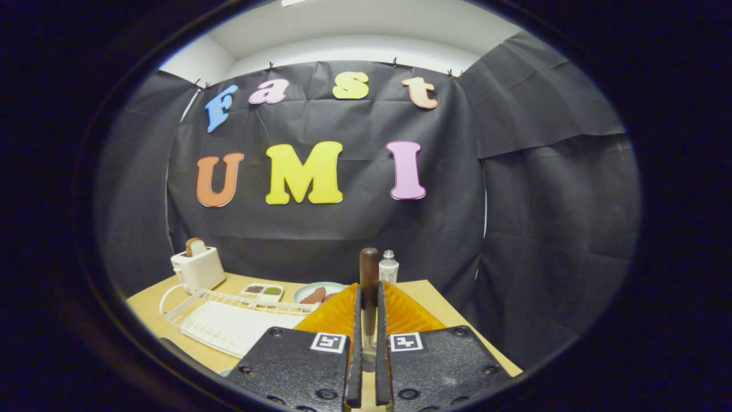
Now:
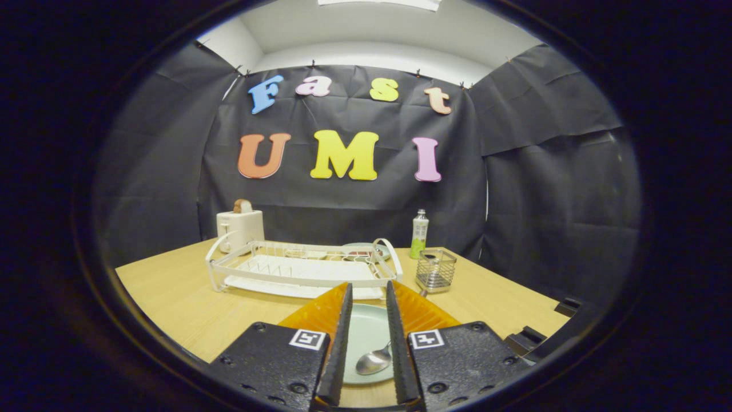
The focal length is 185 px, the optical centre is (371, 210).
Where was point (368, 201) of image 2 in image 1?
[333, 229]
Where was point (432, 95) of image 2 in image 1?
[413, 87]
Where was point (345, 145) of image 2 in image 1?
[302, 162]
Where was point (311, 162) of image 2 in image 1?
[266, 185]
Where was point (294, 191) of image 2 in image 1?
[252, 220]
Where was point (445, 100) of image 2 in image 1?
[429, 92]
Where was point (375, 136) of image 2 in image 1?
[338, 146]
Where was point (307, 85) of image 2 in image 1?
[262, 92]
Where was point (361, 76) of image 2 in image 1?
[323, 73]
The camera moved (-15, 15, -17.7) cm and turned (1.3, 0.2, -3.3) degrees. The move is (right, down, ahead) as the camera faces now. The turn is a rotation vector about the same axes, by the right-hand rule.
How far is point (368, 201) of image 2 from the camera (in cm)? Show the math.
In image 1: (333, 229)
Lens distortion: small
Without the rotation = (333, 229) rotated by (-1.3, -0.2, 3.3) degrees = (331, 231)
Shift in x = 331 - 368 = -37 px
Pixels from centre = 331 - 371 = -40 px
Depth = (focal length * move right - pixels from centre * move ahead) / shift = (185 * (-15) - (-40) * (-17.7)) / (-37) = (-2775 - 708) / (-37) = -3483 / (-37) = 94.1 cm
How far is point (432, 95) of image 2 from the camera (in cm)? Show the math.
In image 1: (413, 87)
Lens distortion: too large to triangulate
Depth by eye ~ 97.7 cm
